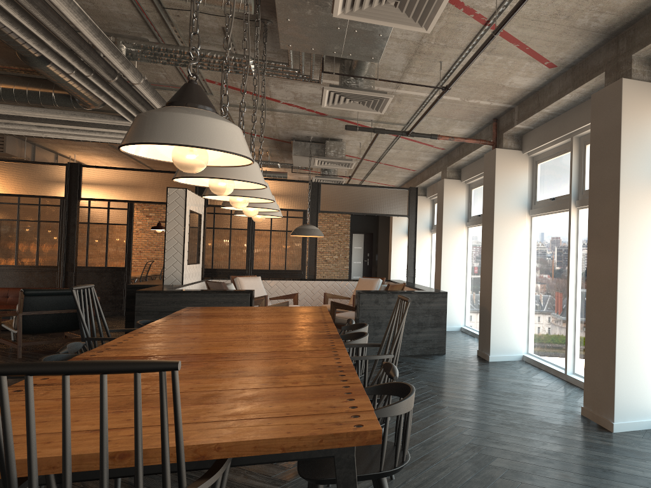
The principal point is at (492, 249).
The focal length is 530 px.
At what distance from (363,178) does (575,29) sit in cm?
897

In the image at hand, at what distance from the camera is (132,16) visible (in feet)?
13.6

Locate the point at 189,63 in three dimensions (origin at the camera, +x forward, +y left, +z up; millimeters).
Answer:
(1619, 931, 568)

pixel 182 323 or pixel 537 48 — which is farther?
pixel 537 48

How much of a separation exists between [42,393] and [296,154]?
7.23 meters

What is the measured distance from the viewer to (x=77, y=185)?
911 cm

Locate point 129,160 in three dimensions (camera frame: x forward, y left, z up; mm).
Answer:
(10772, 7417, 1811)

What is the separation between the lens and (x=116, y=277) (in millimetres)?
10212

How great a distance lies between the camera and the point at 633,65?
4.08 m

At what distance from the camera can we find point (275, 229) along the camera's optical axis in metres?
11.2

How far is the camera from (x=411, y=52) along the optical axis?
15.5 ft

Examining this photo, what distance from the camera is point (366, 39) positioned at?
3894 millimetres

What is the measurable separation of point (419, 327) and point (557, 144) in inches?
115

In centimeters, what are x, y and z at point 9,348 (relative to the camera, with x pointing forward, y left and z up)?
(660, 604, -124)

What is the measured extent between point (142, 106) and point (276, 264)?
6.24m

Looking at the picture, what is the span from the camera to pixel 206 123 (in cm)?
153

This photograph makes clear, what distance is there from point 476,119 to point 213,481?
610 cm

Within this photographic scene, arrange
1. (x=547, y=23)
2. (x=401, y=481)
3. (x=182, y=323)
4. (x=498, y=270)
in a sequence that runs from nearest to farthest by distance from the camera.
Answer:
1. (x=401, y=481)
2. (x=182, y=323)
3. (x=547, y=23)
4. (x=498, y=270)

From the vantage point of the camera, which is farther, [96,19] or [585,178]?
[585,178]

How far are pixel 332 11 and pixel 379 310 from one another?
13.8ft

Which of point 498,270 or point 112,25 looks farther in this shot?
point 498,270

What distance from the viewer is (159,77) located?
558 centimetres

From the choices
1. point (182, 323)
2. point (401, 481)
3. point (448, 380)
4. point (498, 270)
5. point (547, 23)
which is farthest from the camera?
point (498, 270)
